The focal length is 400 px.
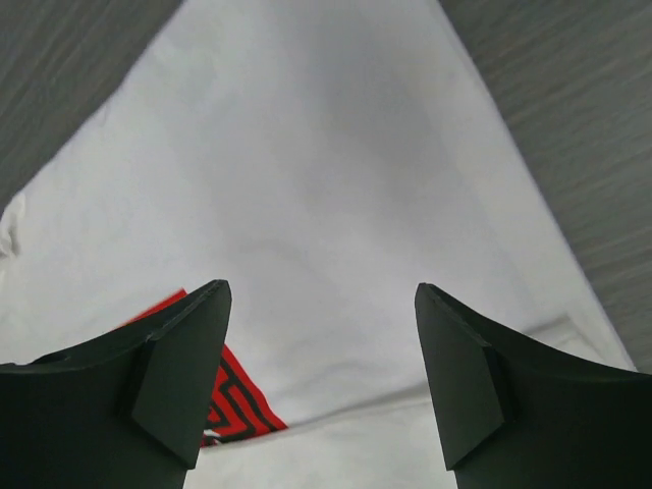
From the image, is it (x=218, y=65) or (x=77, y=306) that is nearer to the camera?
(x=218, y=65)

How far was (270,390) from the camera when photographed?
0.931ft

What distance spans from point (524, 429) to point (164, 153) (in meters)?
0.227

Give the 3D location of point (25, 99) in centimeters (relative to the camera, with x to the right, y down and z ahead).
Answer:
(-19.5, -9.3, 25.5)

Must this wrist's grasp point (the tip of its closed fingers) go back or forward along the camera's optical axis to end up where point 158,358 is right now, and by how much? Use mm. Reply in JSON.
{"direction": "back", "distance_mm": 61}

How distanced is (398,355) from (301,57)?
0.563 feet

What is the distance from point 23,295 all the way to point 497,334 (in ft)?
1.258

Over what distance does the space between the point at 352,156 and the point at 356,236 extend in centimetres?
4.3

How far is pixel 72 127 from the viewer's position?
25.0 centimetres

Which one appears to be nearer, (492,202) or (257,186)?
(492,202)

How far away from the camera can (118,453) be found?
0.073 metres

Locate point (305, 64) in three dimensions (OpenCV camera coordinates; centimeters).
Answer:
(-1.1, -8.6, 19.0)

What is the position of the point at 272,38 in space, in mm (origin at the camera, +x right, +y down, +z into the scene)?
(-26, -99, 190)

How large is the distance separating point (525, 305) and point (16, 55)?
33.0 centimetres

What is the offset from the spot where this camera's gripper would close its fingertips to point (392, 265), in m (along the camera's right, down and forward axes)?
(0.038, -0.006, 0.067)

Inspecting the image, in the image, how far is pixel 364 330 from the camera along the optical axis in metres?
0.239

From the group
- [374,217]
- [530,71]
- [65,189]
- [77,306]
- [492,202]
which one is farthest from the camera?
[77,306]

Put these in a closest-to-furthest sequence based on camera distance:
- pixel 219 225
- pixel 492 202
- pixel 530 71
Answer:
pixel 530 71
pixel 492 202
pixel 219 225

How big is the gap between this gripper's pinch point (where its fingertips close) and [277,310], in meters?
0.110

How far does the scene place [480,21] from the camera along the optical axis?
163mm

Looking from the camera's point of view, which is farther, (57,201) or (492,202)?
(57,201)

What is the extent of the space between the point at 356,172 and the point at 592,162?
10.5 cm

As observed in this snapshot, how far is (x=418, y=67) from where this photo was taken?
0.175 metres

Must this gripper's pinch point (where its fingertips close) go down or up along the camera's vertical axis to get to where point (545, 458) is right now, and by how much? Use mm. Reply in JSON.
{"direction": "down", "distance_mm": 18}

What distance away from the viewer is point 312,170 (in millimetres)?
209

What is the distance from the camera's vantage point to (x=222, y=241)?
0.246m

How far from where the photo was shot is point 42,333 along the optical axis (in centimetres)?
34.8
